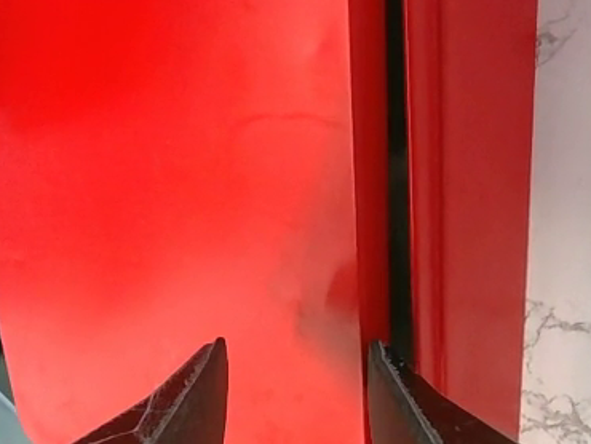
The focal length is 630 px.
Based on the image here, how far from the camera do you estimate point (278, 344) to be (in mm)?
166

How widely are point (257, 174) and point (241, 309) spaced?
4.0 centimetres

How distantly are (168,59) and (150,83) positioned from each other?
10 millimetres

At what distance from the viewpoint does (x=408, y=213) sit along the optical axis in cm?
14.2

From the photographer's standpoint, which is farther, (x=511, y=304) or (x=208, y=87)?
(x=511, y=304)

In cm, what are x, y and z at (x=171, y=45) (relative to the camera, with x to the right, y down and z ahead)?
(-3.2, -4.5, 16.5)

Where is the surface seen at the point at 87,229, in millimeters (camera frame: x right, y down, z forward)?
(-71, 3, 214)

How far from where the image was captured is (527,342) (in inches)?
7.78

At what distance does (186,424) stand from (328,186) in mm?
66

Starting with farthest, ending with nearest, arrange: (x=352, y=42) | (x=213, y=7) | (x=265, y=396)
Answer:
(x=265, y=396) → (x=213, y=7) → (x=352, y=42)

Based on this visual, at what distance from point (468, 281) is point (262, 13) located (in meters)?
0.082

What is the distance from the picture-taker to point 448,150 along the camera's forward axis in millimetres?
143

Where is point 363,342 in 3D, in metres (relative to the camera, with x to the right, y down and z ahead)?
(0.016, 0.029, 0.148)

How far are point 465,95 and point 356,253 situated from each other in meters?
0.045

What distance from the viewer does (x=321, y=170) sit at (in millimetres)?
142

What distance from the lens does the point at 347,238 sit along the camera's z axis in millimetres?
142

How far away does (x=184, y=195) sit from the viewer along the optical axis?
6.94 inches

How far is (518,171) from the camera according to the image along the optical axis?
0.574 ft

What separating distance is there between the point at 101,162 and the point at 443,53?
0.113 meters

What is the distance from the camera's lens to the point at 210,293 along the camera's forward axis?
17.9 cm

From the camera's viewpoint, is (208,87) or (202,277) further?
(202,277)

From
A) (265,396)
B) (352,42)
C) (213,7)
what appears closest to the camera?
(352,42)
